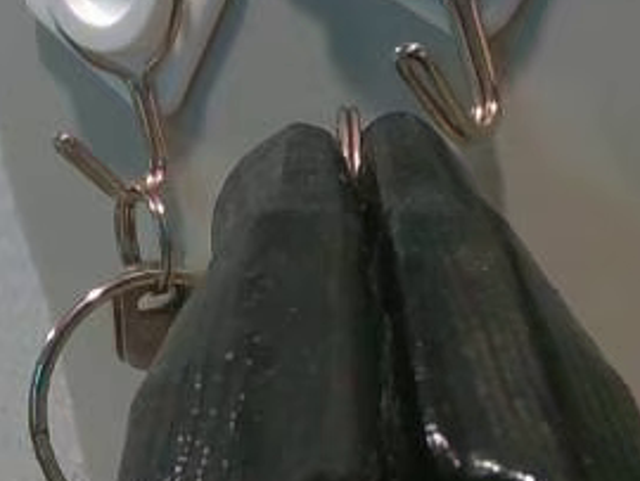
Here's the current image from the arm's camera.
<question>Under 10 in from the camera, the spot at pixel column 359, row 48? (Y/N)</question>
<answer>Y</answer>
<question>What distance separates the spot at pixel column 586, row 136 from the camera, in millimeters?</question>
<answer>127 mm</answer>
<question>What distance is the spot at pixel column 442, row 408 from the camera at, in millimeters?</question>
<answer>64 mm</answer>
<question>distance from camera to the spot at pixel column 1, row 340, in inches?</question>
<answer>8.8 in</answer>
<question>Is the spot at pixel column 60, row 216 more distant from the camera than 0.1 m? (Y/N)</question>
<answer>Y</answer>
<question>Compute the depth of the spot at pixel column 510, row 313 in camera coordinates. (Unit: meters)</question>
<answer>0.068 m</answer>
